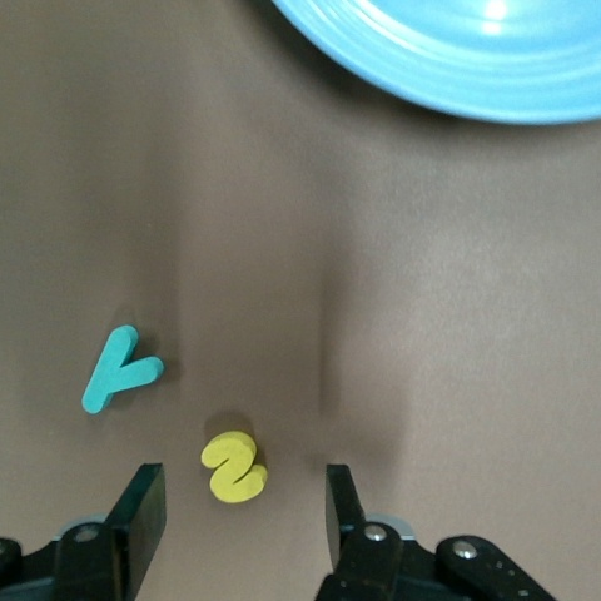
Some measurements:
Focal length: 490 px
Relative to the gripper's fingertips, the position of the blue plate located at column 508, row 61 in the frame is higher.
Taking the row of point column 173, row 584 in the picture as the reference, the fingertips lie above it.
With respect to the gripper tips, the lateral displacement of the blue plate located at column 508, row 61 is 3.3 in right.
